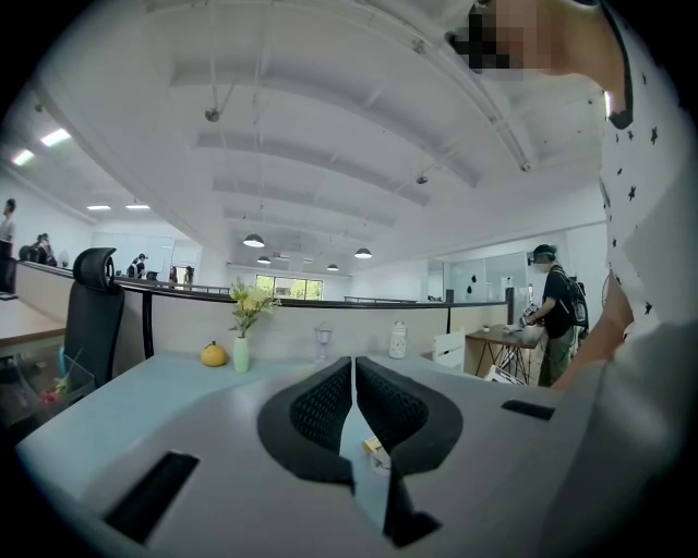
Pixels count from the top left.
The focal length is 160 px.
Question: Of the spot at [304, 327] and the spot at [212, 171], which has the smaller depth?
Answer: spot at [304, 327]

Question: Quick check: how far is the spot at [430, 329] from the spot at [312, 274] (m)? Round it.
Answer: 4.8

Question: Please compute the straight-line distance between the spot at [393, 135] and the spot at [370, 246]. Use m. Round it.
Answer: 4.6

Question: Please estimate how far the spot at [280, 209] lies from the spot at [212, 171]. Use m. Round it.
Answer: 2.1

Question: Can you tell how far the spot at [393, 135] is from the camera (m)? Round it.
Answer: 2.0

Question: Checking: how far is the spot at [312, 274] from my camera right now (m)? Round it.
Answer: 5.5

